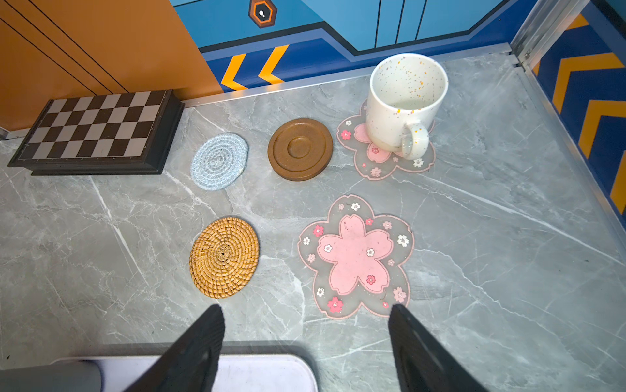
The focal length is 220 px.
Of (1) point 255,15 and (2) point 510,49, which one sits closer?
(1) point 255,15

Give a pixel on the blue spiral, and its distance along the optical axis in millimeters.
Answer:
(220, 160), 385 millimeters

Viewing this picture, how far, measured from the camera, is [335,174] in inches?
13.63

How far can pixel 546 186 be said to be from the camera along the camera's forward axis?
0.289m

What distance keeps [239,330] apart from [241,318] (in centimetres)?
1.3

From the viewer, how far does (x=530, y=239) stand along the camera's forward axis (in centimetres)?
27.0

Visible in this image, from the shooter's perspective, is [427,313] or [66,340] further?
[66,340]

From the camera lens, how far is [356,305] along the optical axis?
0.898ft

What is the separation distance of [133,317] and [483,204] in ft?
1.675

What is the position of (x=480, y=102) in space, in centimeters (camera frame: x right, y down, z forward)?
(28.0, -13.3, 35.1)

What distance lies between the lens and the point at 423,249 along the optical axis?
0.285m

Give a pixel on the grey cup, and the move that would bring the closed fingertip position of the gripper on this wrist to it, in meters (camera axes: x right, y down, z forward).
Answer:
(50, 377), offset (-0.292, 0.147, 0.155)

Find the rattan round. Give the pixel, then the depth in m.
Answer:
(223, 258), 0.320 m

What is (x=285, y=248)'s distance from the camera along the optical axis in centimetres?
31.7

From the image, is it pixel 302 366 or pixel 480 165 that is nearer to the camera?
pixel 302 366

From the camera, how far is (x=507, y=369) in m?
0.230

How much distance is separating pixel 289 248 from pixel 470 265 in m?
0.233

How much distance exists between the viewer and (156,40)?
15.22 inches

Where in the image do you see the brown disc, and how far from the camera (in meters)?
[299,148], 0.368 meters

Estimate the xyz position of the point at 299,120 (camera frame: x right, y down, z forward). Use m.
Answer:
(-0.012, -0.115, 0.383)

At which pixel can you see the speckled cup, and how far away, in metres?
(405, 102), 0.343 metres

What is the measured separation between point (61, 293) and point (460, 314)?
0.578 m
